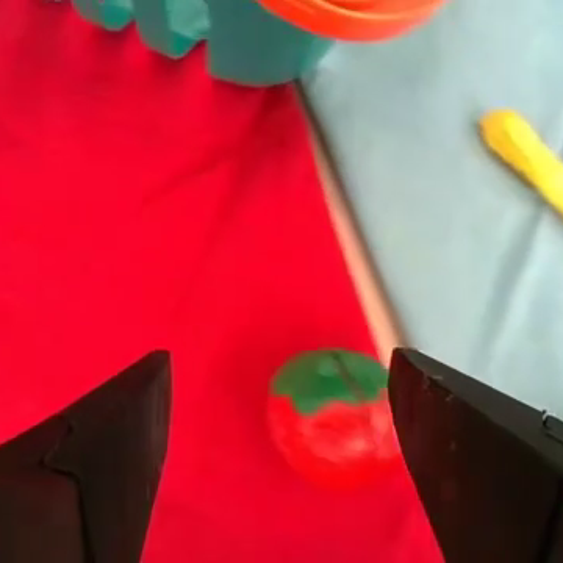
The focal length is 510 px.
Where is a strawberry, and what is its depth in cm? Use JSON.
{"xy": [332, 419], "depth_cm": 15.2}
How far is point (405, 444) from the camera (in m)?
0.091
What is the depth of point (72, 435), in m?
0.067
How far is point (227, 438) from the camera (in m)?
0.181
